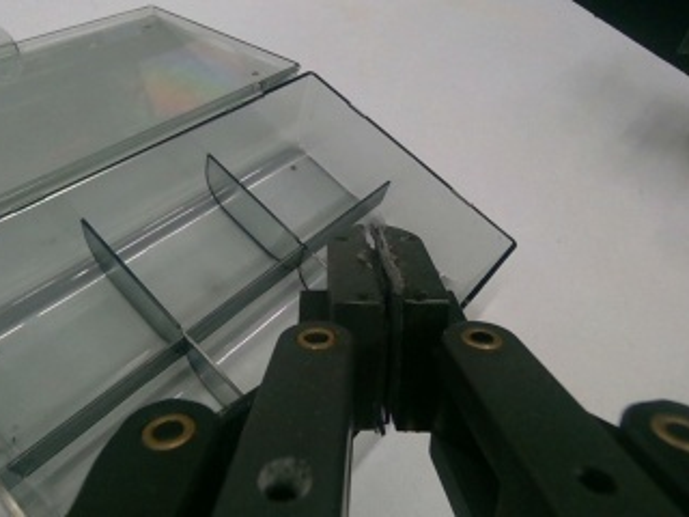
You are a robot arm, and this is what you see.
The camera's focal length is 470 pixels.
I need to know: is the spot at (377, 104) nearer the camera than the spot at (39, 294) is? No.
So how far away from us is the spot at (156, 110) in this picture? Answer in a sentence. Along the camera's viewing axis, the spot at (156, 110) is 23.3 centimeters out.
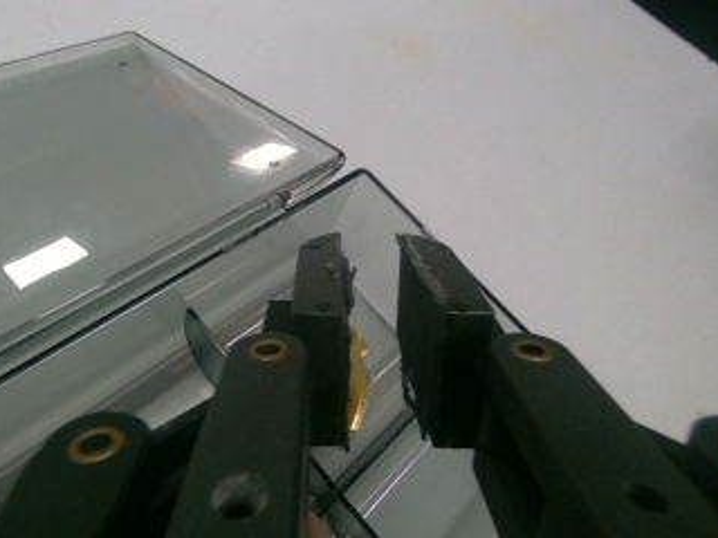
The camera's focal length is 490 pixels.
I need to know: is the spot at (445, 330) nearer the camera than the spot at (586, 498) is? No.
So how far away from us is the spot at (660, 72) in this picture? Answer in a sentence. Along the camera's viewing axis, the spot at (660, 72) is 35.1 centimeters out.
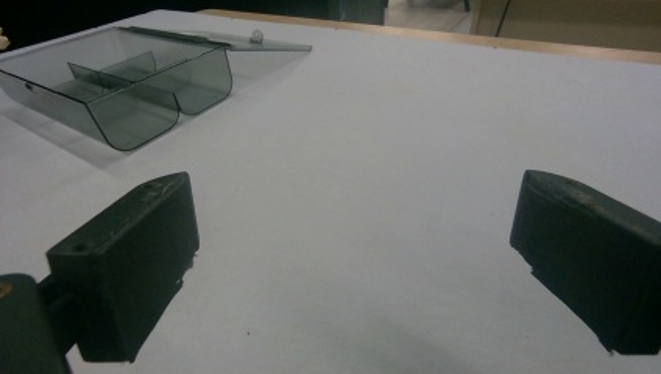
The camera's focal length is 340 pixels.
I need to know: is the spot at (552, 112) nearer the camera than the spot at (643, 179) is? No.
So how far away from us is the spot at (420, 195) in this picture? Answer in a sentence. Along the camera's viewing axis, the spot at (420, 195) is 19.4 centimeters out.
